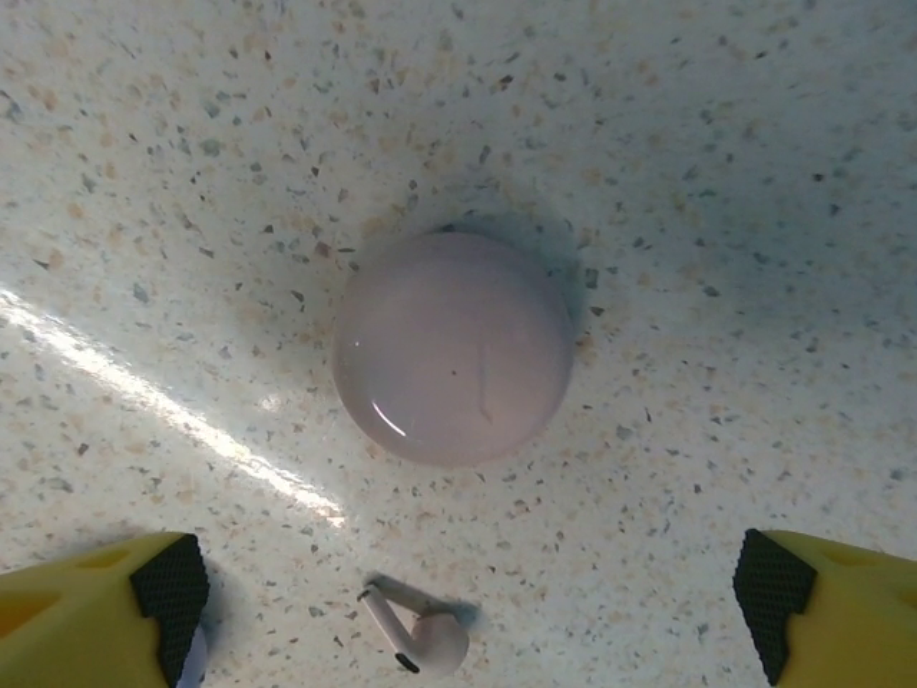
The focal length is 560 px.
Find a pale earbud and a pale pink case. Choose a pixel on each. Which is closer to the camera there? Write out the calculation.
Pale earbud: pixel (419, 631), depth ≈ 14.9 cm
Pale pink case: pixel (454, 349), depth ≈ 10.9 cm
Depths: 10.9 < 14.9
Closer to the camera: pale pink case
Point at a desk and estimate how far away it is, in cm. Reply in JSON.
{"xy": [717, 144], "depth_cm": 11.7}
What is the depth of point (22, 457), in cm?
13.1
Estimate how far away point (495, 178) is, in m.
0.117
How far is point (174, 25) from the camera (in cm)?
10.4
